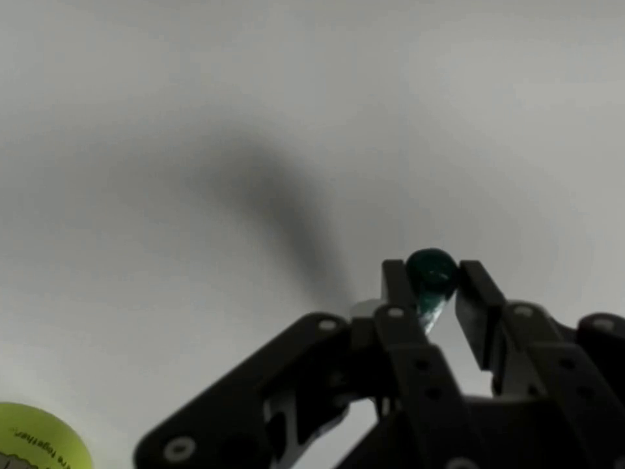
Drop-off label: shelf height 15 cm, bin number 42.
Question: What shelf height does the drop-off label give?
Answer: The label gives a shelf height of 15 cm.

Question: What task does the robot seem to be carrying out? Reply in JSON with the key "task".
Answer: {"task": "holding or moving a gripped object above a pale surface"}

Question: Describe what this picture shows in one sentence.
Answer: A black gripper holds a small object with a dark green end over a plain pale grey surface, with part of a round yellow-green item at the lower left.

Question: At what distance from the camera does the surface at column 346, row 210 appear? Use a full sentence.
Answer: The surface at column 346, row 210 has a depth from the camera of 8.9 inches.

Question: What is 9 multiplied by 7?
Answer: Sixty-three (63).

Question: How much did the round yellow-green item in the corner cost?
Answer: Can't tell from the photo.

